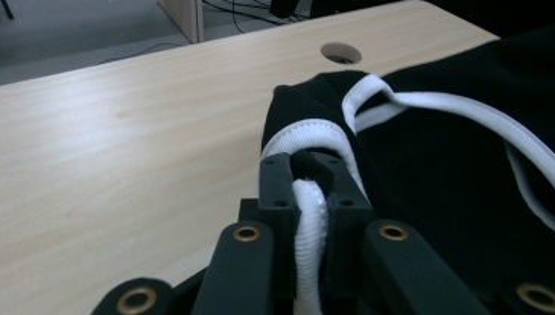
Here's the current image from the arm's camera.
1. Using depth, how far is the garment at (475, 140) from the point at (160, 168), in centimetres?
approximately 21.1 centimetres
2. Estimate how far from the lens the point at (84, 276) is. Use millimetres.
approximately 190 millimetres
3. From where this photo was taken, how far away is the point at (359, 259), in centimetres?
approximately 7.7 centimetres
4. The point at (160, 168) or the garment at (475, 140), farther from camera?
the point at (160, 168)
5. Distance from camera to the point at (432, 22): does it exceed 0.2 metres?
yes
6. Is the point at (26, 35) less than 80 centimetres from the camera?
no
